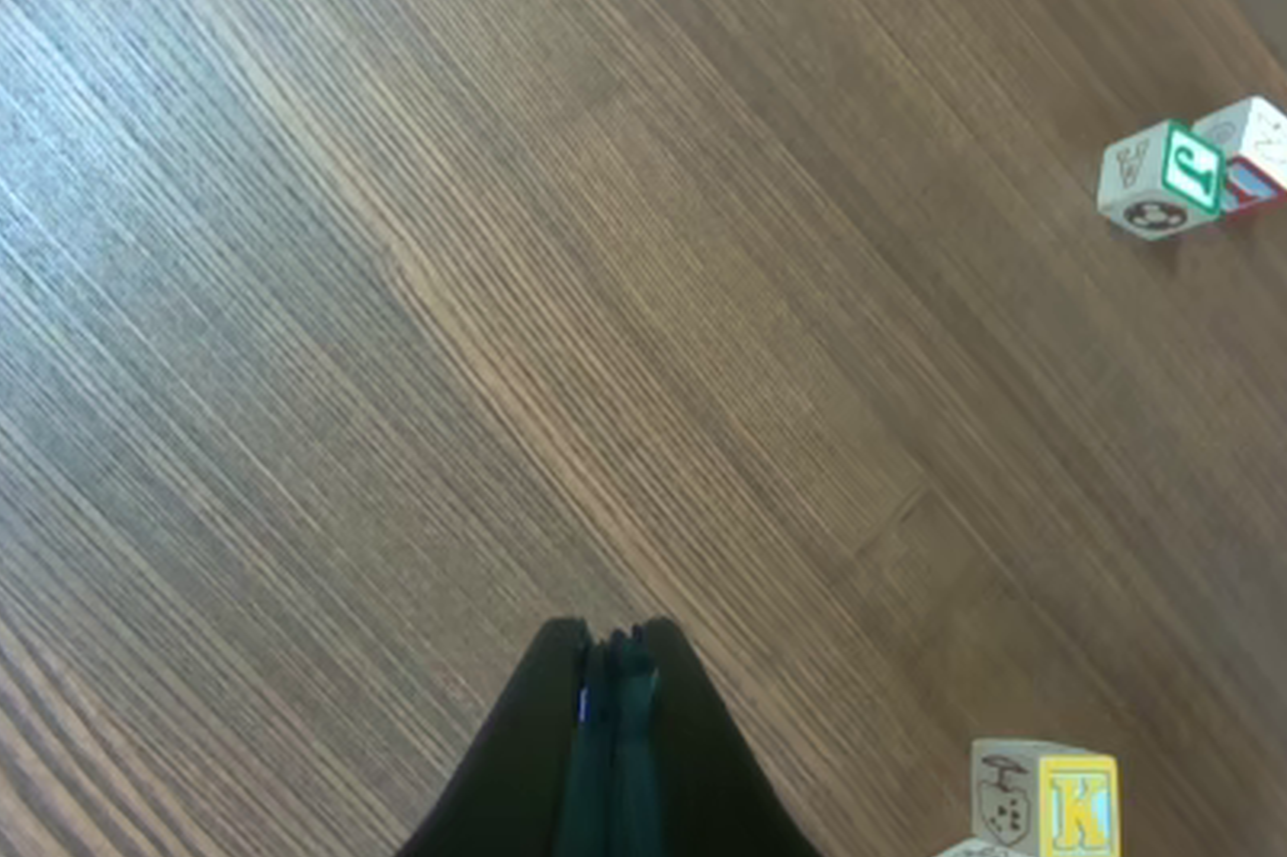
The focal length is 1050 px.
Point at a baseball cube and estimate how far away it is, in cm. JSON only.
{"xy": [1047, 787], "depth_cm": 29.7}
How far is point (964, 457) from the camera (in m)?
0.349
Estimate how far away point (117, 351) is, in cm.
26.2
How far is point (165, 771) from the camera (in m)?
0.245
